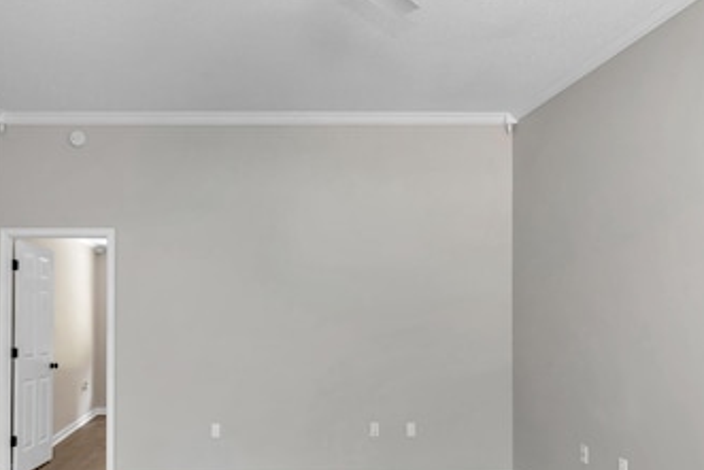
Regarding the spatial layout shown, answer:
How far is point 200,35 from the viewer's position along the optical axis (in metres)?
3.67

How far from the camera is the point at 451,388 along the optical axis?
5.23 m

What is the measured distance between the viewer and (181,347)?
15.8 feet

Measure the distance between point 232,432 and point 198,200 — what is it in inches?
73.5

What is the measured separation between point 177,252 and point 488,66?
8.39ft

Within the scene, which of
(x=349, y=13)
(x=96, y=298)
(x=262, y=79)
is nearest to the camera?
(x=349, y=13)

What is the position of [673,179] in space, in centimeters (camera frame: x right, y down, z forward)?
(162, -26, 376)

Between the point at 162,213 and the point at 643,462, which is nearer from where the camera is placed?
the point at 643,462

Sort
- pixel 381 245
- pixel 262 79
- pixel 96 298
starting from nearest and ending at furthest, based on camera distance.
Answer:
pixel 262 79, pixel 381 245, pixel 96 298

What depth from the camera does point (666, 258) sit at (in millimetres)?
3772

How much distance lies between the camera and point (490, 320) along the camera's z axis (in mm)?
5389

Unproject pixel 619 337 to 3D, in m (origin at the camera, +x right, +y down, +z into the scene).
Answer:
(1.54, 0.63, 4.10)

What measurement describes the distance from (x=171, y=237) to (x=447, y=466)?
2.87 m

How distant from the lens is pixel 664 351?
147 inches

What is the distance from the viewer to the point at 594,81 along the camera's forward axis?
454 cm

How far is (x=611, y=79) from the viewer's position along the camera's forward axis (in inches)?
171

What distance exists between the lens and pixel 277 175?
5.14 m

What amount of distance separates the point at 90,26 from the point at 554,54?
9.22 ft

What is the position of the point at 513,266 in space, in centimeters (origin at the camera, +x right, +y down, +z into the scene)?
(124, 29, 545)

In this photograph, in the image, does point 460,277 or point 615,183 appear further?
point 460,277

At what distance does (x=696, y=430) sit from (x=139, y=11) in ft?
11.6

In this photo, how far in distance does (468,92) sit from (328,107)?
1.01 m
